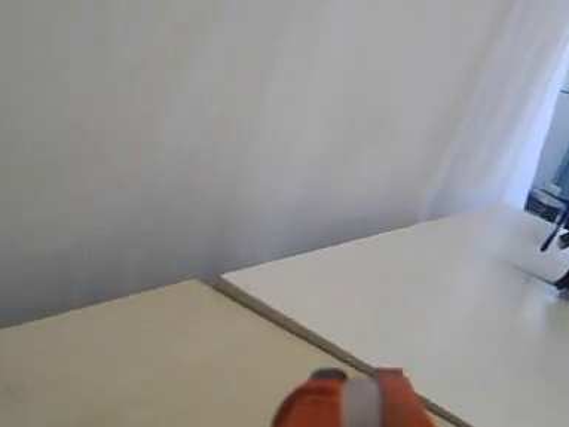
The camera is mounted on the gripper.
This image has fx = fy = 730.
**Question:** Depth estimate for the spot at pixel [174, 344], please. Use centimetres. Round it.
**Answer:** 86cm, roughly.

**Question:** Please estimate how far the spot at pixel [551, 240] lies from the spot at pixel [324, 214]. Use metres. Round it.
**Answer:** Just about 0.84m.

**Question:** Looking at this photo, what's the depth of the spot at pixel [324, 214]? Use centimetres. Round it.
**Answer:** Roughly 139cm from the viewpoint.

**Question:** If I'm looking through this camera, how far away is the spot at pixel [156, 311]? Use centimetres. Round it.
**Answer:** 92cm.

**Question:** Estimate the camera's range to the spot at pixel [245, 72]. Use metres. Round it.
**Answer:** Maybe 1.06m.

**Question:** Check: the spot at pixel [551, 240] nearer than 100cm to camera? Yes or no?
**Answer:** no

